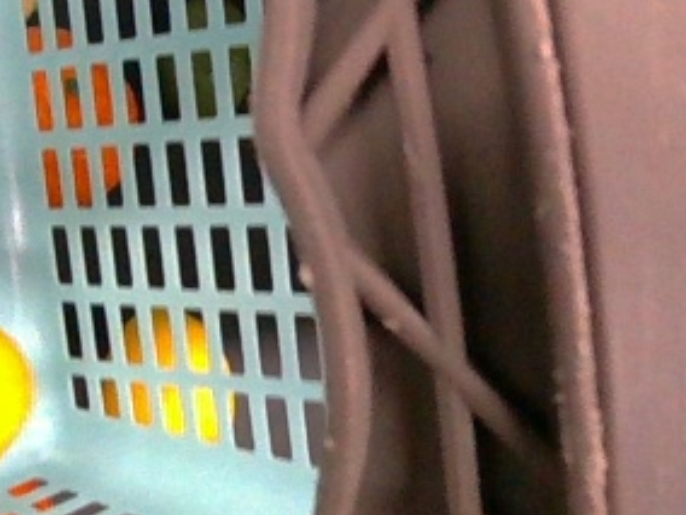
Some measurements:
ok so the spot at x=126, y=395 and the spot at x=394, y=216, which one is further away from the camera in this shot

spot at x=126, y=395

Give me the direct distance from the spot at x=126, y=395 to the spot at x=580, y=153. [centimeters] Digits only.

27.8

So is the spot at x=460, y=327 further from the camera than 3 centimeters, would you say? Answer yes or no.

yes

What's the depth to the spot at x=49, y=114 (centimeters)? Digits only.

33.6

